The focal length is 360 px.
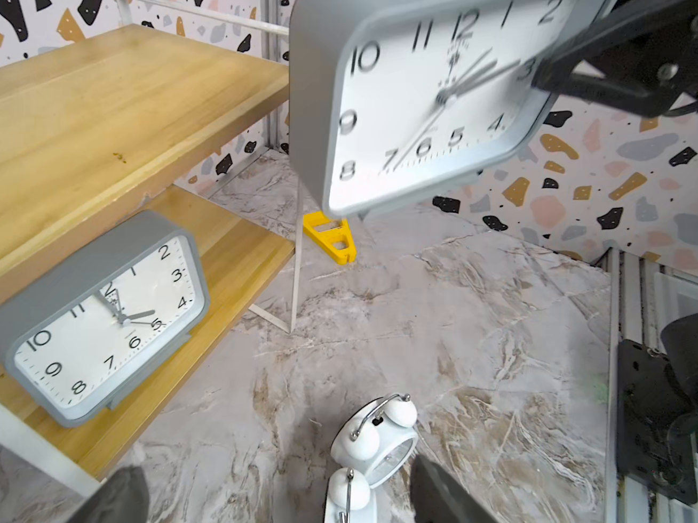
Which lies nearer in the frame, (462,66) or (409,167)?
(462,66)

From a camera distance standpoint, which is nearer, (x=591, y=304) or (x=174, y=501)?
(x=174, y=501)

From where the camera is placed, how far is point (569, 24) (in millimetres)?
208

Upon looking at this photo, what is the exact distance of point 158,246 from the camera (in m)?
0.24

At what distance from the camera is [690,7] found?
7.38 inches

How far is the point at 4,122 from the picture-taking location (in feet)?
0.59

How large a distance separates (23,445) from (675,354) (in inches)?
23.73

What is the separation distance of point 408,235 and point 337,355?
0.937 ft

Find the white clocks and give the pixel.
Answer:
[378,440]

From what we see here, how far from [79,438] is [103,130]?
0.21 meters

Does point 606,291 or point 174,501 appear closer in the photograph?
point 174,501

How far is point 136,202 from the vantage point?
16.6 cm

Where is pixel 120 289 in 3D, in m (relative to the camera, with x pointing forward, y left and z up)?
(0.224, 0.159, -0.018)

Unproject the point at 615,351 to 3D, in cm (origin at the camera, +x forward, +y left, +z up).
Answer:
(59.2, -37.1, -12.3)

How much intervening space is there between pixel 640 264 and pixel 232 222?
27.96 inches

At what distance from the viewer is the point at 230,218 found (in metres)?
0.41

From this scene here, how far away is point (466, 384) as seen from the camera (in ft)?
1.68

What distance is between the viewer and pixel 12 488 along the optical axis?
0.32 meters
